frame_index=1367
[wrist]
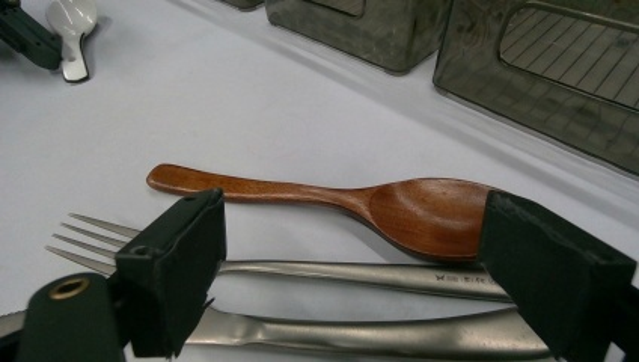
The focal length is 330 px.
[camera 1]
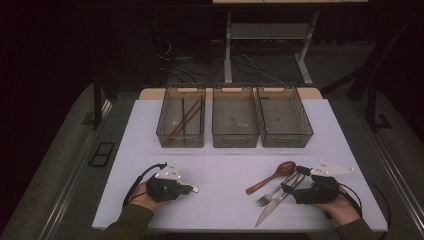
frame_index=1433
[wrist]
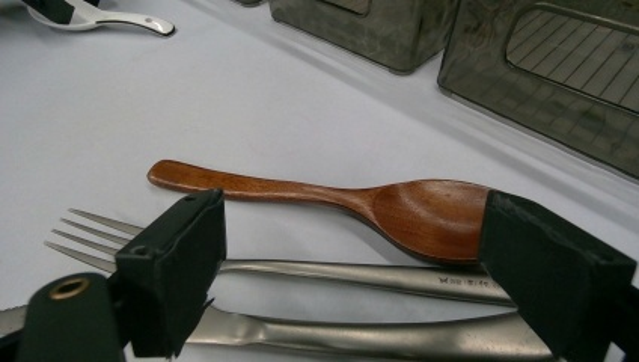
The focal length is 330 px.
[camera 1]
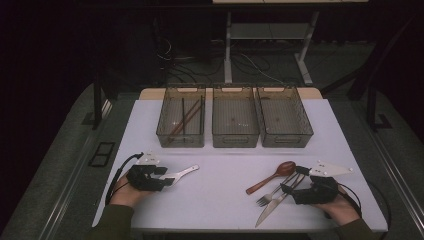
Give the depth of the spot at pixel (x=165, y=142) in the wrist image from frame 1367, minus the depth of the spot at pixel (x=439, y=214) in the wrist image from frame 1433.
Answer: 6.3 cm.
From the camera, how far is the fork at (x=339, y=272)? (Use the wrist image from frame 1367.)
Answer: Approx. 13.3 cm.
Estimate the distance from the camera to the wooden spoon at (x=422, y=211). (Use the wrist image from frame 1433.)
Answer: Approx. 14.0 cm.
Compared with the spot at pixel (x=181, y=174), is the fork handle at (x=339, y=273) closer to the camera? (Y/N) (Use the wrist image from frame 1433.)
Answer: Y.
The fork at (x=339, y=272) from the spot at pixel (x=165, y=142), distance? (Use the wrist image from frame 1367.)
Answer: Approx. 13.8 cm.
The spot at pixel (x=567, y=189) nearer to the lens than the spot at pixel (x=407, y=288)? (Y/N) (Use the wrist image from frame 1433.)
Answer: N.
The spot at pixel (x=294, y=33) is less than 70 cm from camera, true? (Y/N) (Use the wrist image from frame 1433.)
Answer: Y.
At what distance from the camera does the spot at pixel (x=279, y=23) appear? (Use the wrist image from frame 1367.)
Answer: Approx. 28.3 cm.
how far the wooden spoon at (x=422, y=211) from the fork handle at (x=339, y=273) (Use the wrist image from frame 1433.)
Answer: Approx. 4.4 cm.
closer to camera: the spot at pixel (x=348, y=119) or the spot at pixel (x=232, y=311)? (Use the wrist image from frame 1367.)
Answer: The spot at pixel (x=232, y=311).
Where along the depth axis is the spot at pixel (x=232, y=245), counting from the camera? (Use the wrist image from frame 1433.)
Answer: Approx. 14.8 cm.
